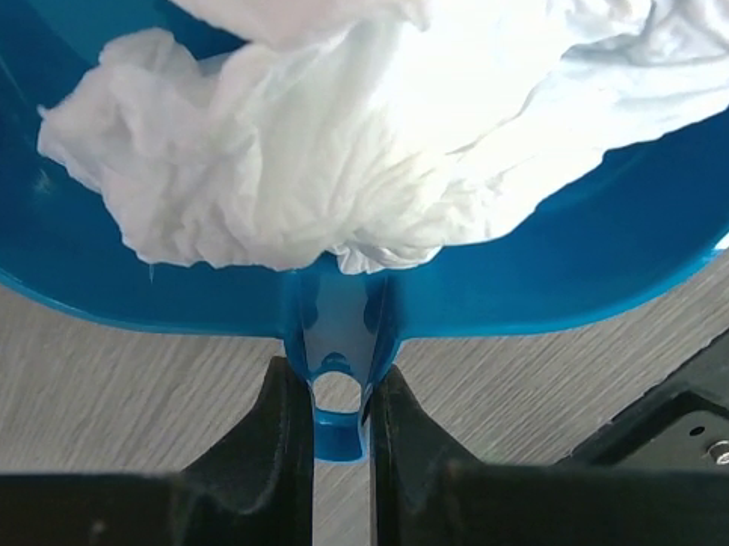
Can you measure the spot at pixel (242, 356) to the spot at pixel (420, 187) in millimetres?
Measured point to point, the spot at pixel (242, 356) and the spot at pixel (420, 187) are 116 mm apart.
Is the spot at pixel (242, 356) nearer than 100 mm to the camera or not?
no
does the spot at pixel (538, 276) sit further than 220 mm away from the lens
no
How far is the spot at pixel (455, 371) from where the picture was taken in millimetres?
The distance from the camera to the spot at pixel (455, 371) comes out to 199 mm.
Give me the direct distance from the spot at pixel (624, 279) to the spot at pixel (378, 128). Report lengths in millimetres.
The estimated distance from the spot at pixel (378, 128) to the spot at pixel (624, 279) is 48 mm.
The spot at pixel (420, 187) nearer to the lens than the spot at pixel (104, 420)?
yes
